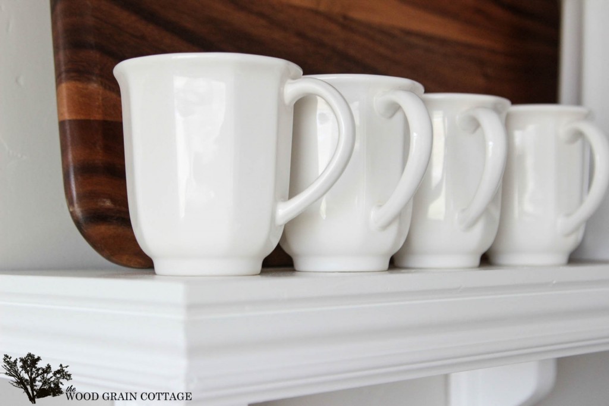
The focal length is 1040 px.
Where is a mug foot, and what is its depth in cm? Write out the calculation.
Position in the image: (207, 267)
Opposite edges: (154, 267), (260, 267)
Span in the image = 260 - 154 = 106 px
Actual span ~ 5.2 cm
Distance from the camera = focal length * actual span / span in the image = 1040 * 5.2 / 106 = 51.0 cm
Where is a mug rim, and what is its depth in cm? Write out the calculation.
Position in the image: (207, 55)
Opposite edges: (116, 65), (302, 70)
Span in the image = sqrt((302 - 116)**2 + (70 - 65)**2) = 186 px
Actual span ~ 9.1 cm
Distance from the camera = focal length * actual span / span in the image = 1040 * 9.1 / 186 = 50.9 cm
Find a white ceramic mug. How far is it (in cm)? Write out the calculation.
Position in the image: (216, 157)
Opposite edges: (194, 274), (236, 55)
Span in the image = sqrt((236 - 194)**2 + (274 - 55)**2) = 223 px
Actual span ~ 11.0 cm
Distance from the camera = focal length * actual span / span in the image = 1040 * 11.0 / 223 = 51.3 cm
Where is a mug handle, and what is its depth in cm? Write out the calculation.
Position in the image: (338, 154)
Opposite edges: (297, 215), (329, 84)
Span in the image = sqrt((329 - 297)**2 + (215 - 84)**2) = 135 px
Actual span ~ 6.6 cm
Distance from the camera = focal length * actual span / span in the image = 1040 * 6.6 / 135 = 50.8 cm
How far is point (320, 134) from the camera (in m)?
0.556
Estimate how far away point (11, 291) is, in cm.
53.0
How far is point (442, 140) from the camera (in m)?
0.610
